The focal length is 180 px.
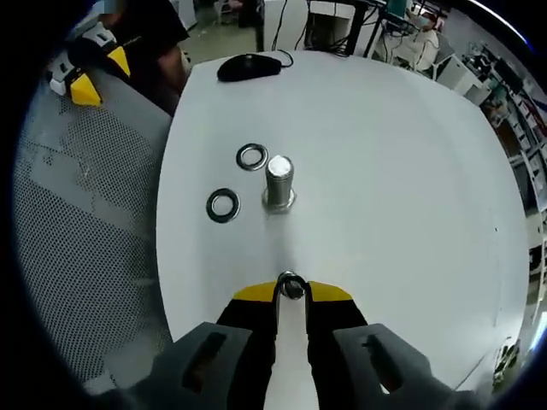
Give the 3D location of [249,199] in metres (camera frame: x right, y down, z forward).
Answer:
(-0.035, -0.004, 0.181)

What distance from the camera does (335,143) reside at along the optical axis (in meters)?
0.208

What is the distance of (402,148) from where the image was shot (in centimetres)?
21.4

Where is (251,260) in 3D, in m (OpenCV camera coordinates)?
(-0.030, 0.053, 0.161)

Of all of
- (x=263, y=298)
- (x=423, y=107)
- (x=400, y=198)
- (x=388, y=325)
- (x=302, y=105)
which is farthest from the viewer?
(x=423, y=107)

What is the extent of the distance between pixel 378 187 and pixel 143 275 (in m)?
0.301

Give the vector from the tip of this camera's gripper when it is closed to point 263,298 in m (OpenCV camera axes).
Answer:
(-0.022, -0.007, -0.044)

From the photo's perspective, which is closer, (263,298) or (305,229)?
(263,298)

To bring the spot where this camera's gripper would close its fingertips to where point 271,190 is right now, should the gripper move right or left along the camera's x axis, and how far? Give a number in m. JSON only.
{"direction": "left", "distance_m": 0.021}

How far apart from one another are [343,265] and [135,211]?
0.247 metres

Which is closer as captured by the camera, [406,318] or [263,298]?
[263,298]

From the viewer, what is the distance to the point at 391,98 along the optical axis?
0.839 ft

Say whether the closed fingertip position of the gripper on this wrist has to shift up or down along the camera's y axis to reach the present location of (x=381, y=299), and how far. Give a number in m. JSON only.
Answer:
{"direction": "down", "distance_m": 0.045}

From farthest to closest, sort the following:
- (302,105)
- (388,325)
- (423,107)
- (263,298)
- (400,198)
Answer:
(423,107), (302,105), (400,198), (388,325), (263,298)

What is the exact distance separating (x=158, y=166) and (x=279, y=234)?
200mm

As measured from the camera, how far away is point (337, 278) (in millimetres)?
157

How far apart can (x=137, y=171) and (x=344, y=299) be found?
259 millimetres

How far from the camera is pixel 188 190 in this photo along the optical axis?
18.3 centimetres

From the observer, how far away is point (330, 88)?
9.77 inches

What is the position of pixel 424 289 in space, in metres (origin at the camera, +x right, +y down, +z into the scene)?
(0.170, 0.104, 0.151)

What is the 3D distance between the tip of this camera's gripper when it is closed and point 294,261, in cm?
3.4

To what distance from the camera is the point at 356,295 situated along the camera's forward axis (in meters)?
0.152

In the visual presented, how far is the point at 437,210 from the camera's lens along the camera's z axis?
7.25 inches

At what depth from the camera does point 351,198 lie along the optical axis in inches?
7.25

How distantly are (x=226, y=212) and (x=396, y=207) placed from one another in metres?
0.189

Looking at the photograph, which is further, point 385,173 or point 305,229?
point 385,173

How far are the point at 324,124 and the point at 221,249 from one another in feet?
0.639
